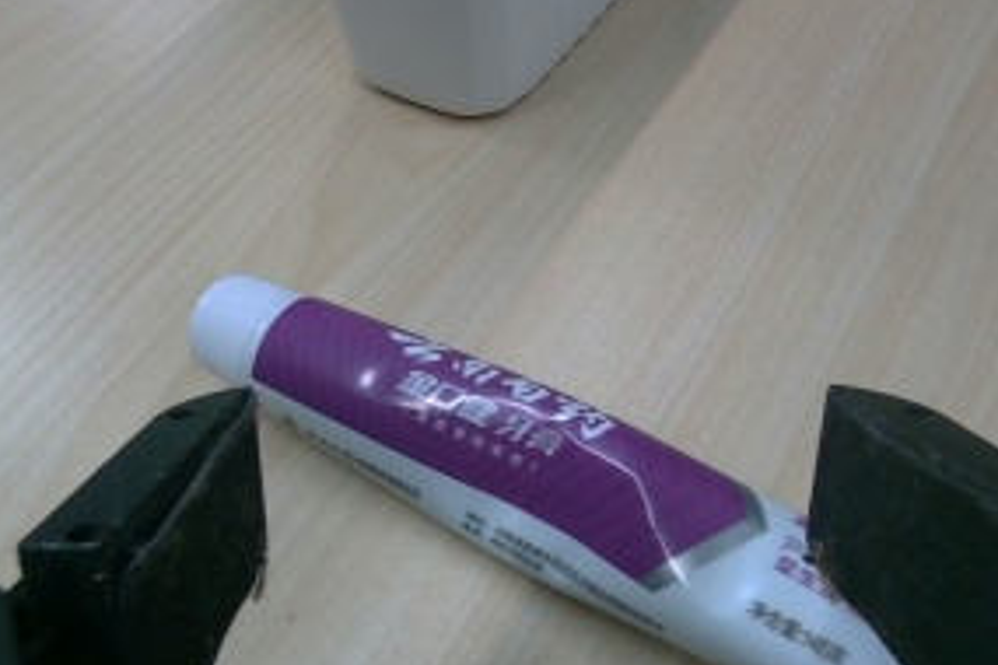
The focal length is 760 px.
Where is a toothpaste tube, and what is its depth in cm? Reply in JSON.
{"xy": [558, 488], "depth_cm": 15.3}
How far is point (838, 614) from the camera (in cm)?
13.0
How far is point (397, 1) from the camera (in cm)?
21.8
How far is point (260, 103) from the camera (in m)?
0.26
